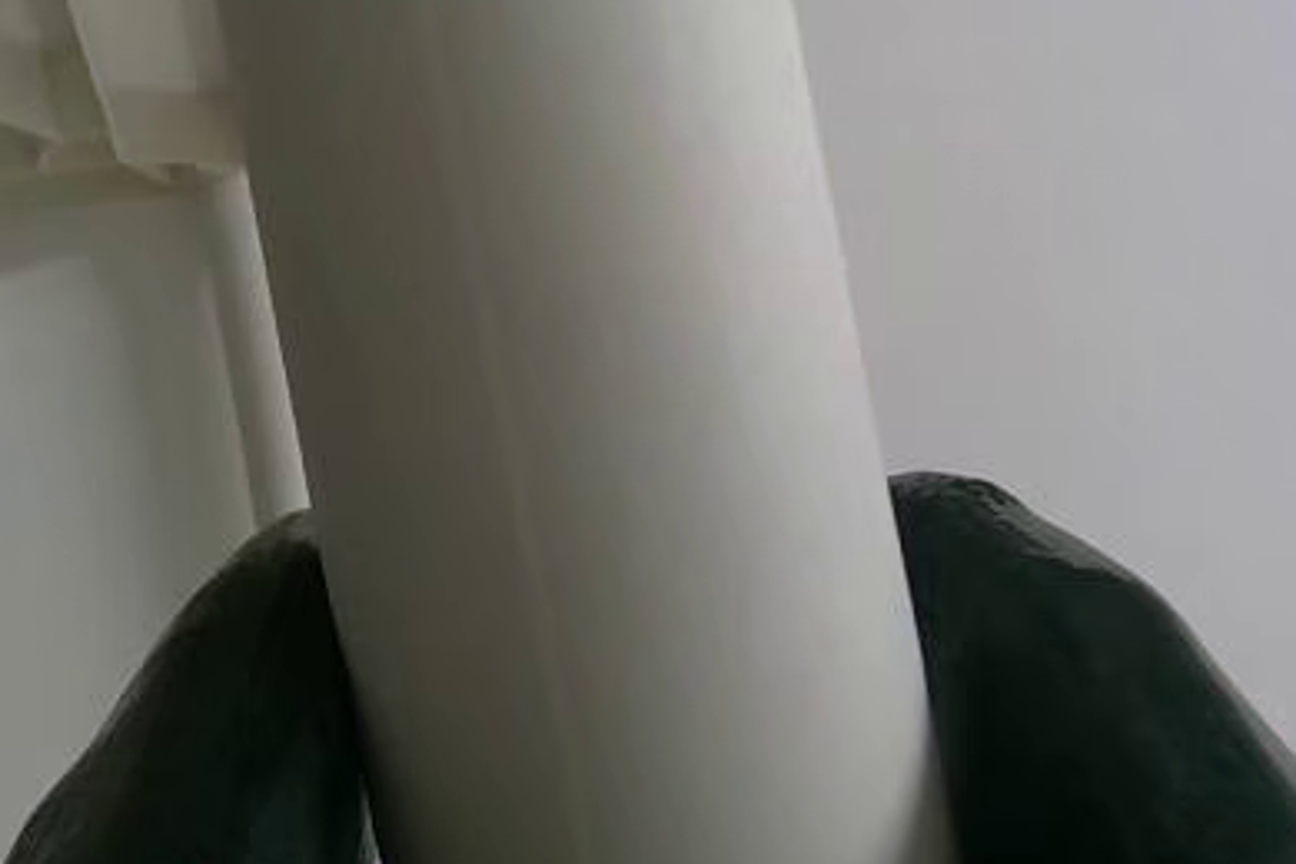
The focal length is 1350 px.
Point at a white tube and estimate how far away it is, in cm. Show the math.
Pixel: (556, 244)
Edges: (309, 474), (857, 368)
Size in the image = sqrt((857 - 309)**2 + (474 - 368)**2) = 558 px
Real size ~ 3.0 cm
Depth = focal length * real size / size in the image = 1350 * 3.0 / 558 = 7.3 cm
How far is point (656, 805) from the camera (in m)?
0.065
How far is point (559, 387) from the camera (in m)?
0.066
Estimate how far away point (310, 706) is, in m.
0.070
